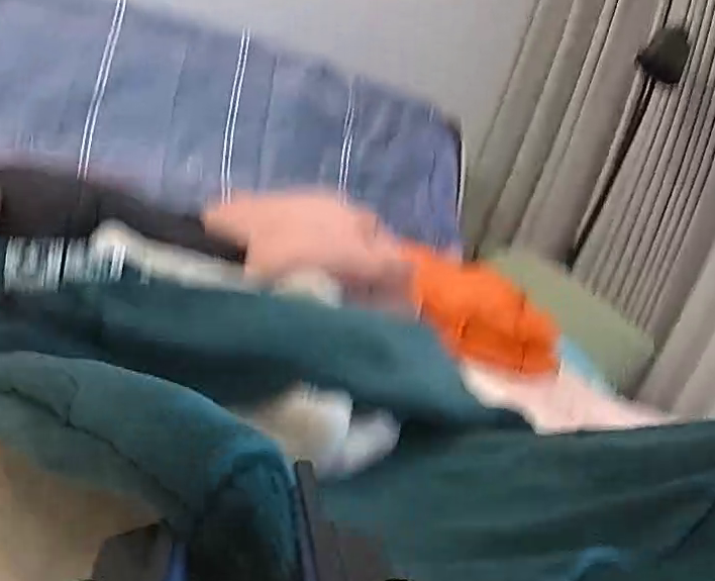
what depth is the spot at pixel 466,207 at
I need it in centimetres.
Roughly 193.9 cm

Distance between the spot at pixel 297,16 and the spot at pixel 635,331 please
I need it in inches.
Roughly 47.1 in

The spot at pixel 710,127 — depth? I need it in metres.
Roughly 1.402 m

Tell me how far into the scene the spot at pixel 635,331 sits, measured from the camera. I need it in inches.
Roughly 54.4 in

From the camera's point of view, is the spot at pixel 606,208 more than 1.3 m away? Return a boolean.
True

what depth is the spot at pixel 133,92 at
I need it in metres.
Roughly 1.255 m

